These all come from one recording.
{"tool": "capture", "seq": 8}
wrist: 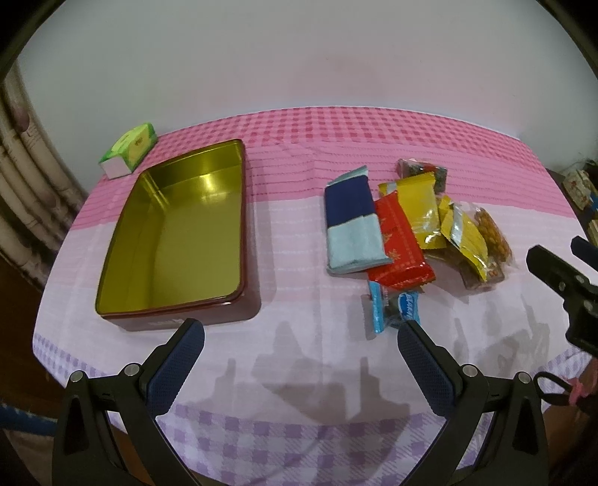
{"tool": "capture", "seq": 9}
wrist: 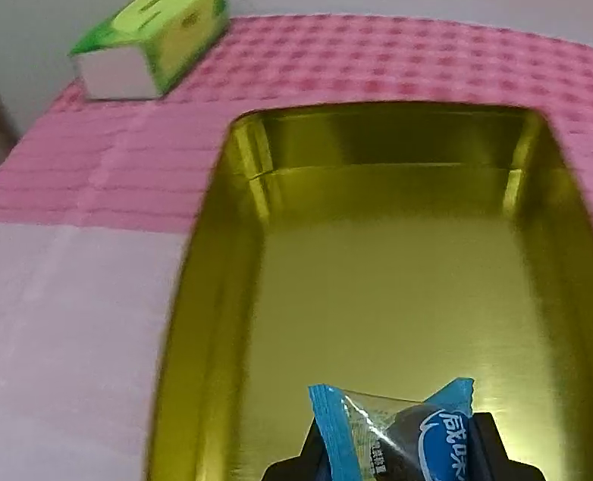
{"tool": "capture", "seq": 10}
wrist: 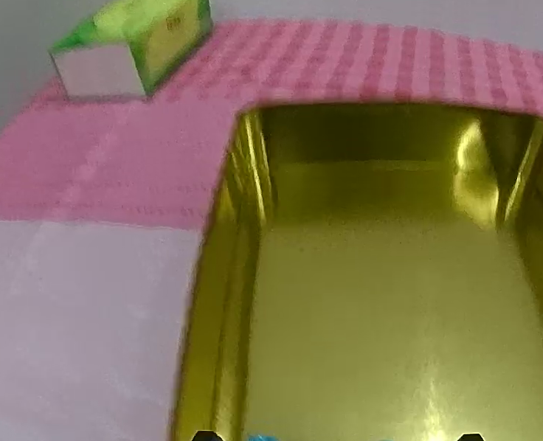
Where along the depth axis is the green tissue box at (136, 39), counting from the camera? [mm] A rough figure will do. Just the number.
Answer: 335
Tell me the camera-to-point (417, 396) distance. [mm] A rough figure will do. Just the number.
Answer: 170
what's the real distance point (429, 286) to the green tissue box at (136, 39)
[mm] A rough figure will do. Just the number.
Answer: 288
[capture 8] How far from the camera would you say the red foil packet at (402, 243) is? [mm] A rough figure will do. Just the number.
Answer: 198
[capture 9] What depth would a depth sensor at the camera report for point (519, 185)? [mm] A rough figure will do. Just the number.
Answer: 253
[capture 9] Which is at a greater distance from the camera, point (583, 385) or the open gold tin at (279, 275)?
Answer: open gold tin at (279, 275)
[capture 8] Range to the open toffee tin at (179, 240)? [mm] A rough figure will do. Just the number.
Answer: 259
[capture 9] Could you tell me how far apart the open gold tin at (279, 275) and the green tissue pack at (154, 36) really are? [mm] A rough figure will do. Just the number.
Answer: 245
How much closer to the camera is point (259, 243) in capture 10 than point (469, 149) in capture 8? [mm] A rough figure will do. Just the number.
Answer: 87
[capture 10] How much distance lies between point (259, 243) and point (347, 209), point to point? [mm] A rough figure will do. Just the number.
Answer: 52
